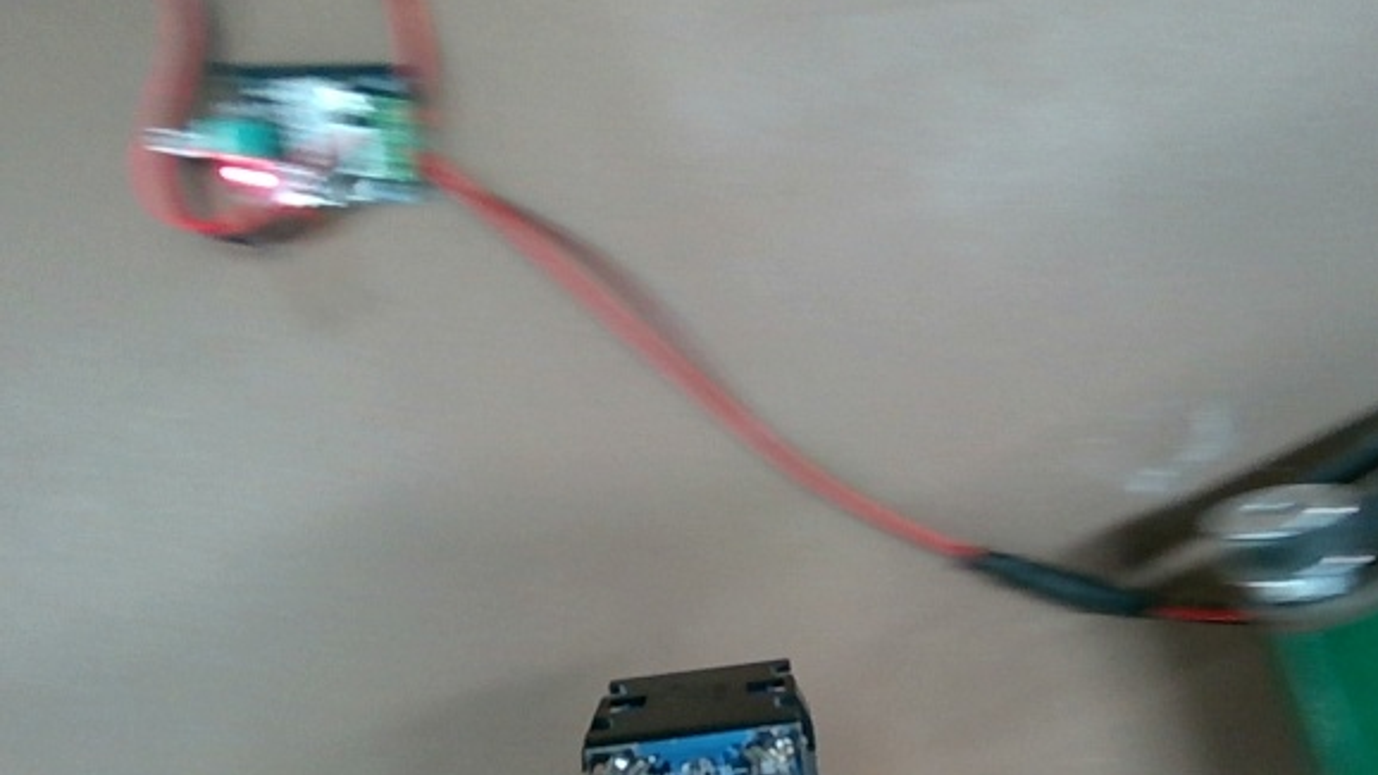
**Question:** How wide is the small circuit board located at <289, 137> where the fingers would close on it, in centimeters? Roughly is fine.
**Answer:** 4 centimeters.

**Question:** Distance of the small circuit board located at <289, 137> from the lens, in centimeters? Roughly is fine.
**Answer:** 24 centimeters.

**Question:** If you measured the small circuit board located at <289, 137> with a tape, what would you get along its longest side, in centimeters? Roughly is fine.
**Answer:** 8 centimeters.

